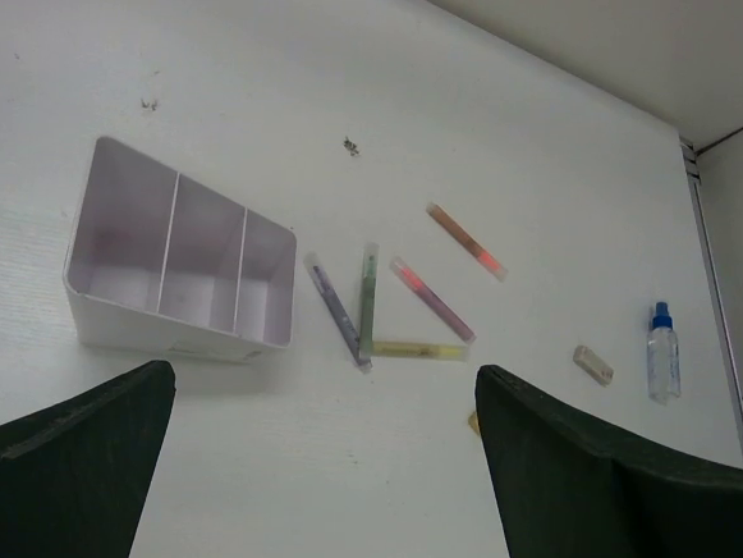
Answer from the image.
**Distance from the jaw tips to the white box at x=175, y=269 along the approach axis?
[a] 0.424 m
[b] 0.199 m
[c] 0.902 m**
b

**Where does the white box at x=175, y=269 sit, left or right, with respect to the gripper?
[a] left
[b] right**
a

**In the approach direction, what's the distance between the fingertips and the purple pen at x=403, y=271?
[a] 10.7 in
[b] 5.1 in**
a

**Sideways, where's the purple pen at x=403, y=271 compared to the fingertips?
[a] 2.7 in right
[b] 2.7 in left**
a

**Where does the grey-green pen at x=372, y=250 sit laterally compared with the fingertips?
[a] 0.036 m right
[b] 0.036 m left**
a

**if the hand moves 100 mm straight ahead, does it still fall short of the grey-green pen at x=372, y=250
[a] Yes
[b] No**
a

